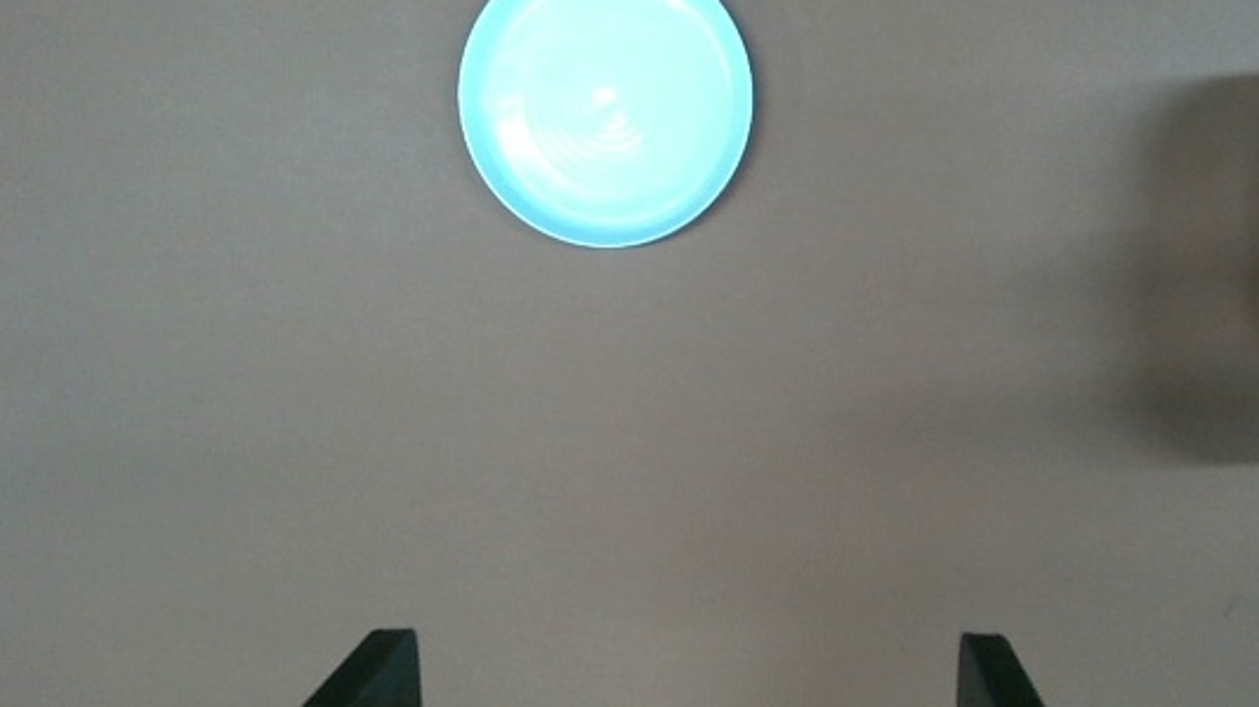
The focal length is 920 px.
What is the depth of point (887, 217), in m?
0.597
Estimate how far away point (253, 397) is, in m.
0.622
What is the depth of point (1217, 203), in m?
0.592
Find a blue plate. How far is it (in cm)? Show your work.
Position in the image: (609, 95)
Edges: (458, 96), (753, 96)
Apparent span = 753 - 458 = 295 px
True span ≈ 18.5 cm
Depth = focal length * true span / apparent span = 920 * 18.5 / 295 = 57.7 cm
